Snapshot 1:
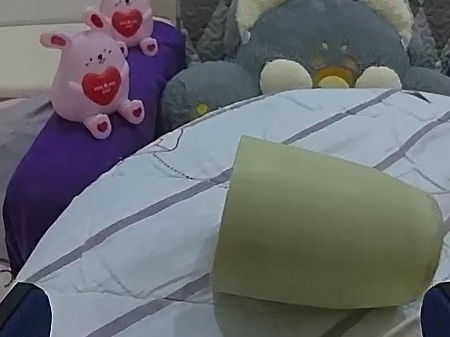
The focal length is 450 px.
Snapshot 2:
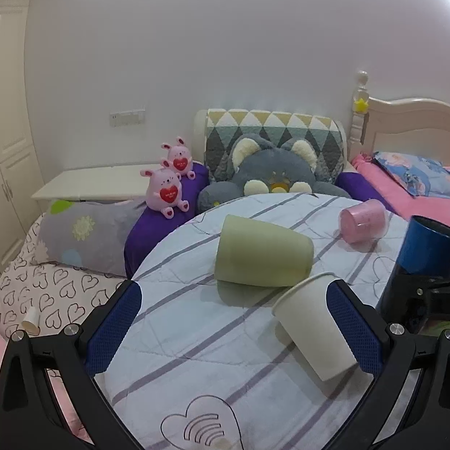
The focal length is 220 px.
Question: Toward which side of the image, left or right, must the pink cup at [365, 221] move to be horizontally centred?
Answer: left

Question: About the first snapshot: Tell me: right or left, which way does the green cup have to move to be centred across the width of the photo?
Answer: left

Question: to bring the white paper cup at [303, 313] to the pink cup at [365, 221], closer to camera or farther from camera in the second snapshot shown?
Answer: farther

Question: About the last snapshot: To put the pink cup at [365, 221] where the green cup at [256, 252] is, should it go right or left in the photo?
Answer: left

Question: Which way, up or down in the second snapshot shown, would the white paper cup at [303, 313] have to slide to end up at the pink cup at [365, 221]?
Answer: up

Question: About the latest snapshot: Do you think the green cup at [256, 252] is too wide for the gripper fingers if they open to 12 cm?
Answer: no

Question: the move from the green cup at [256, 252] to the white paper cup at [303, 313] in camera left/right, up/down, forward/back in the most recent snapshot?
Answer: right by 3.5 cm / down by 4.5 cm / back by 5.4 cm

